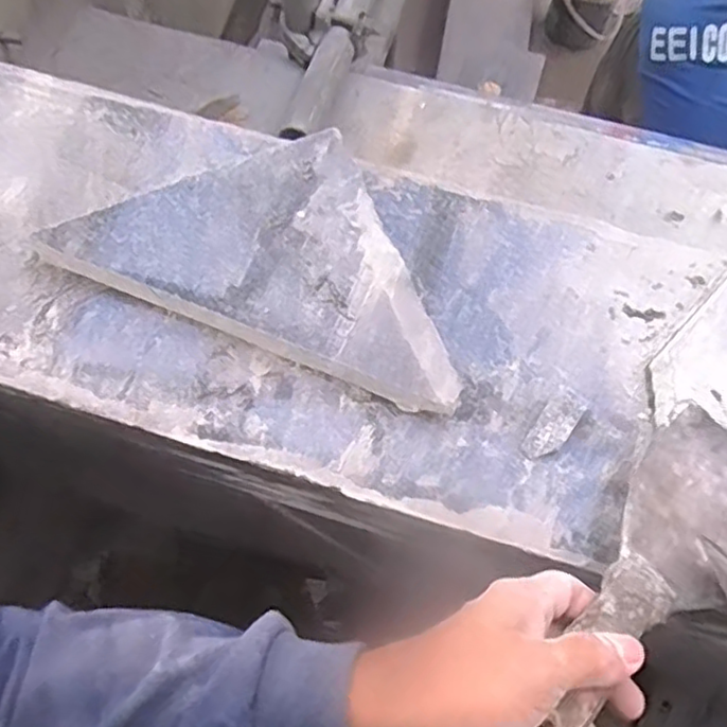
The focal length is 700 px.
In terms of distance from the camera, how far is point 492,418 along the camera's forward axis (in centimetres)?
38.8

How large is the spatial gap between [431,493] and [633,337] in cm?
15.0

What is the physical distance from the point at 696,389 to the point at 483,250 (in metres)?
0.14

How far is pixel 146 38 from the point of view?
1008mm

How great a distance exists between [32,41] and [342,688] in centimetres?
92.3

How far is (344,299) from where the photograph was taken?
389 mm

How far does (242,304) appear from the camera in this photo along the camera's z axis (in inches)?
15.14

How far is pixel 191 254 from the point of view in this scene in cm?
39.3

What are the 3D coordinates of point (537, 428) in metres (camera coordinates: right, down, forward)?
(0.094, 0.036, 0.381)

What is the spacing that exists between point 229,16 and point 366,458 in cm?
142.1

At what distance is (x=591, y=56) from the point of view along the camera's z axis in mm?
1900

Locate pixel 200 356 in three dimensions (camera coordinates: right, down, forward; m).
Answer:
(-0.092, -0.004, 0.395)

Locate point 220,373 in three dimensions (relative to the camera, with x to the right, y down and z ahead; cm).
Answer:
(-8.0, 0.6, 39.0)

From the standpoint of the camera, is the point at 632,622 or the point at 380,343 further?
the point at 380,343

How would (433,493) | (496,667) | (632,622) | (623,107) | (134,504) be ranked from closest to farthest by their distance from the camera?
(496,667) < (632,622) < (433,493) < (134,504) < (623,107)

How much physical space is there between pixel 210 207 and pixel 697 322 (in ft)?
0.92

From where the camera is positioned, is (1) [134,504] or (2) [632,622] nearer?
(2) [632,622]

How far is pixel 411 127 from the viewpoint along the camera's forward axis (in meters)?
0.94

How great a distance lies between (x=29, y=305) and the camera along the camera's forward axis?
1.314 ft

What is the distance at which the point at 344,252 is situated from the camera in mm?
398

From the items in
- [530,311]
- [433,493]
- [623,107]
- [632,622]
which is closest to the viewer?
[632,622]

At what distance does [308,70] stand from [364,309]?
64.9 centimetres

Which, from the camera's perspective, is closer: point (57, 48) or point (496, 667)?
point (496, 667)
